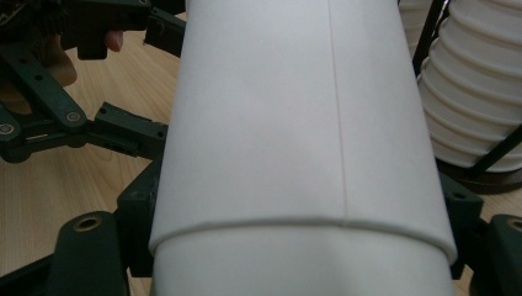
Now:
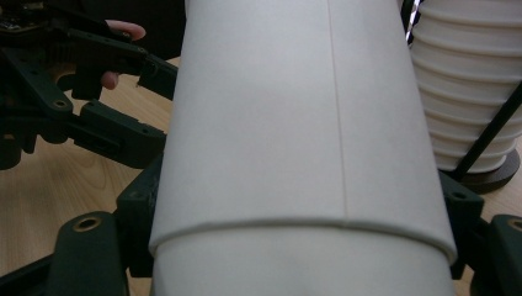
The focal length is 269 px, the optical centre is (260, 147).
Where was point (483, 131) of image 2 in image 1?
[512, 132]
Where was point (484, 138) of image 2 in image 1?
[511, 140]
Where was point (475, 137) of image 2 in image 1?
[501, 137]
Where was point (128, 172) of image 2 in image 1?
hidden
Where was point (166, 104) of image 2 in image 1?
[174, 68]
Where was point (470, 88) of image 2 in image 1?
[507, 84]
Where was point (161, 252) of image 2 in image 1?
on the gripper
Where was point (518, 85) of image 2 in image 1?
out of view
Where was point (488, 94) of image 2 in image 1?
out of view
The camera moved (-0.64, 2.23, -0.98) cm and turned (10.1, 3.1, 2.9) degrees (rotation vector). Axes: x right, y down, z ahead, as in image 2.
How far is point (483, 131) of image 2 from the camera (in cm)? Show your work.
In image 1: (512, 132)
Lens distortion: small
With the camera's turn undone = (512, 132) rotated by (-10.1, -3.1, -2.9) degrees = (487, 167)
Parallax in y = 167 - 131 = 36 px
Pixels from centre = 167 - 147 = 20 px
Depth = (focal length * move down - pixels from centre * move ahead) / parallax = (269 * 2.23 - 20 * (-0.98)) / 36 = (599.87 - (-19.6)) / 36 = 619.47 / 36 = 17.2 cm
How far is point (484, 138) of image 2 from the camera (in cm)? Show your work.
In image 1: (511, 140)
Lens distortion: small
With the camera's turn undone = (511, 140) rotated by (-10.1, -3.1, -2.9) degrees = (487, 175)
Parallax in y = 175 - 138 = 37 px
Pixels from centre = 175 - 147 = 28 px
Depth = (focal length * move down - pixels from centre * move ahead) / parallax = (269 * 2.23 - 28 * (-0.98)) / 37 = (599.87 - (-27.44)) / 37 = 627.31 / 37 = 17.0 cm
